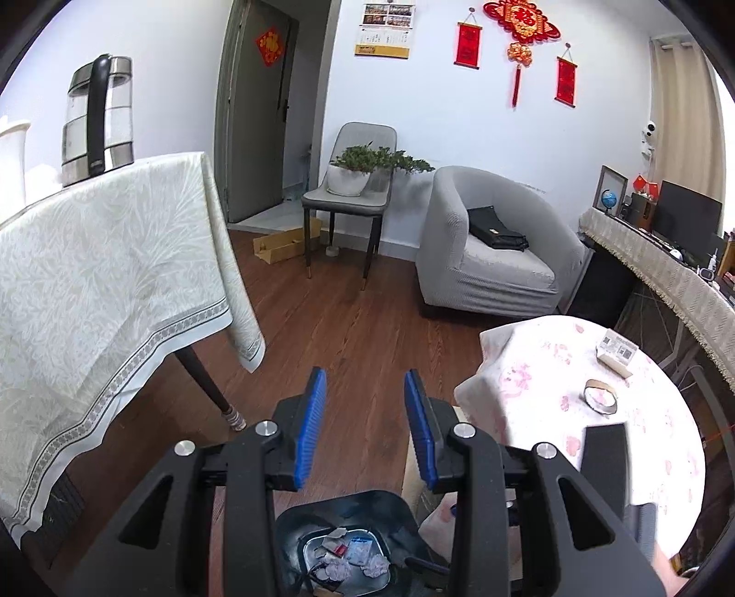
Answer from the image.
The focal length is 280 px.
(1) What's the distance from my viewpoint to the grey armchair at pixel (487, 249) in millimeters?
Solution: 1143 millimetres
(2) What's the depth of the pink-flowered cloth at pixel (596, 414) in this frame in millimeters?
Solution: 253 millimetres
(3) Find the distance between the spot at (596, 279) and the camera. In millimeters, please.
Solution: 1262 millimetres
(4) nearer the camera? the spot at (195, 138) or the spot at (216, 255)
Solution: the spot at (216, 255)
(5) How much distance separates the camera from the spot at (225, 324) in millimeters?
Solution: 439 millimetres
